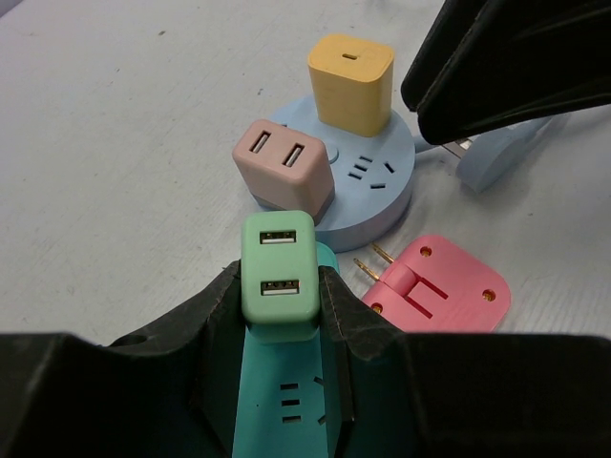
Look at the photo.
In the real world, the longest dimension of the mint-green USB charger plug is about 4.5 cm.
The yellow charger is approximately 4.2 cm in width.
The width of the mint-green USB charger plug is 2.5 cm.
In terms of distance to the camera, between the mint-green USB charger plug and the yellow charger the larger belongs to the yellow charger.
